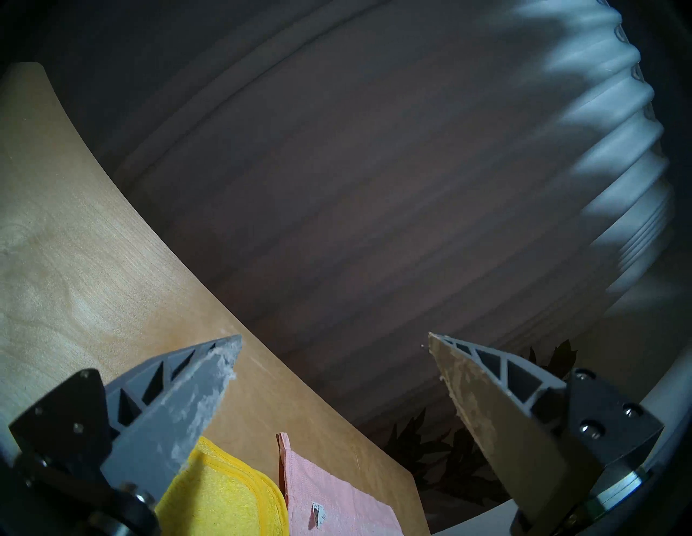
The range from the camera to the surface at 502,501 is 0.876 meters.
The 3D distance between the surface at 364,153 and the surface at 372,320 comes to 0.629 meters.
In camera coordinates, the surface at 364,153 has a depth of 0.826 meters.
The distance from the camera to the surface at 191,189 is 0.801 meters.
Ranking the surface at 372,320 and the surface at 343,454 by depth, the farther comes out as the surface at 372,320.
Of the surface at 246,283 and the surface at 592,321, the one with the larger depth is the surface at 592,321.
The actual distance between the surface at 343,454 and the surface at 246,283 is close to 0.681 meters.
